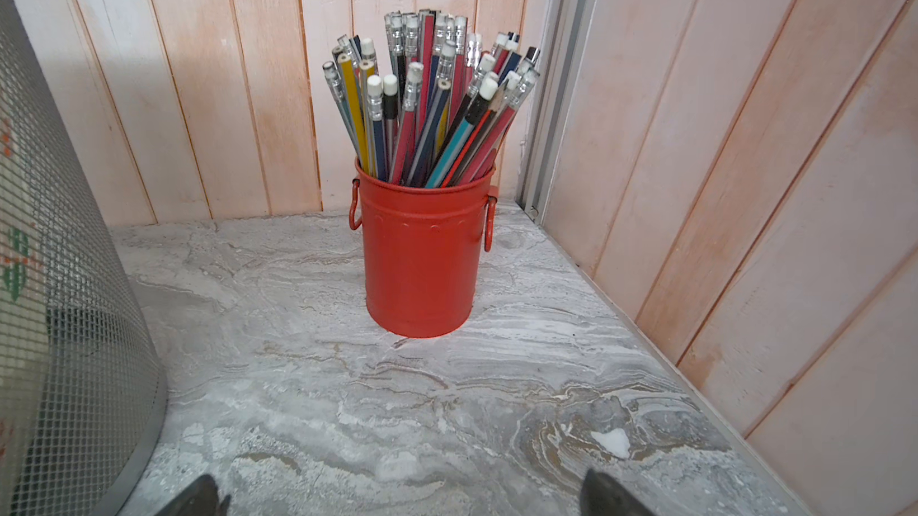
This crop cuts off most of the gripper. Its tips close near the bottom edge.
[request] Project the fingertip-to-red pencil cup near x=419, y=260 vector onto the approach axis: how long is it? [cm] A rough figure will do.
[reply] 17 centimetres.
